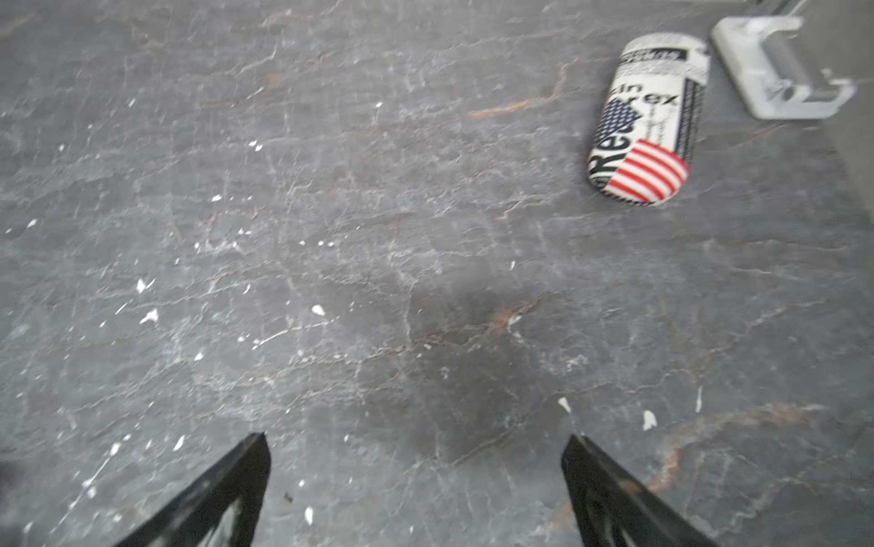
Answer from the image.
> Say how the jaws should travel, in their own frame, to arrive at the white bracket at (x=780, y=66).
right 29.3 cm, up 11.8 cm, forward 23.6 cm
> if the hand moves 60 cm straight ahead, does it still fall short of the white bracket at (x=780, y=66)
no
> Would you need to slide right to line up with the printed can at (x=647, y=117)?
yes
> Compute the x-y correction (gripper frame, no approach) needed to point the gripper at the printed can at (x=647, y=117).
right 16.0 cm, up 8.4 cm
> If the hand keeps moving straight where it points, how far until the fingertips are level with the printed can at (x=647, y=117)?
about 18.0 cm
